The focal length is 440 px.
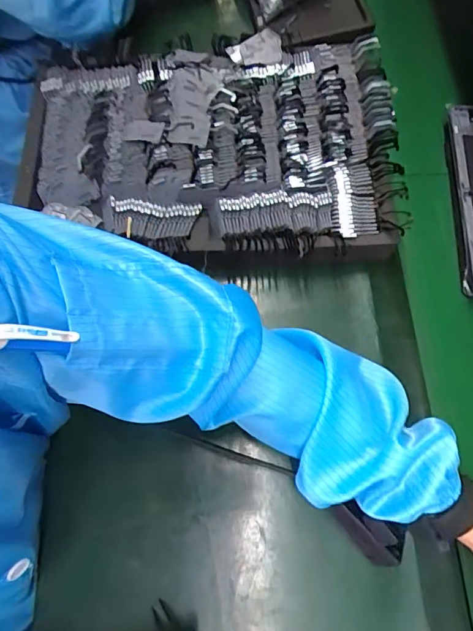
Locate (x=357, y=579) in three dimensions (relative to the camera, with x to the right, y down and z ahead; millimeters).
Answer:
(110, 239, 400)

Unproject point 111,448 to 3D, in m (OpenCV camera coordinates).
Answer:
(-0.125, 0.133, 0.441)

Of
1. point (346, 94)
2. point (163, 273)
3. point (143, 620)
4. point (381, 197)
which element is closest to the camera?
point (163, 273)

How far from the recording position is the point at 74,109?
53.0 cm

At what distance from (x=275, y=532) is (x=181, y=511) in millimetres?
91

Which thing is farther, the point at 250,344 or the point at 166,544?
the point at 166,544

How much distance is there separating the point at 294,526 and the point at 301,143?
41.0 cm

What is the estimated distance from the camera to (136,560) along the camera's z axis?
419 mm

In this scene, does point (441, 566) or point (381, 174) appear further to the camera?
point (381, 174)

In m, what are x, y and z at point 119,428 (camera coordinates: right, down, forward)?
(-0.119, 0.114, 0.445)

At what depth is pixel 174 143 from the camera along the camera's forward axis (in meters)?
0.512

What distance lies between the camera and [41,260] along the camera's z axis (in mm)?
244

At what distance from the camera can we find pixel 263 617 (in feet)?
1.290

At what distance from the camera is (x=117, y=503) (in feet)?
1.406

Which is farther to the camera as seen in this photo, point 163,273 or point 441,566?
point 441,566

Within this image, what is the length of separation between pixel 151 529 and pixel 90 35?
0.570 meters

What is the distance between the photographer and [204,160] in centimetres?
50.4

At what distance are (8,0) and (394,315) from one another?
1.861 feet

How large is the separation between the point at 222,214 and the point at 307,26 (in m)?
0.342

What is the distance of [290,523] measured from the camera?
0.418 metres

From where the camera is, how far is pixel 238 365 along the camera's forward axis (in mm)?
311

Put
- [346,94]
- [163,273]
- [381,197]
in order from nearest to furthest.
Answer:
1. [163,273]
2. [381,197]
3. [346,94]

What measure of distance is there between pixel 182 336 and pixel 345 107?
1.248ft
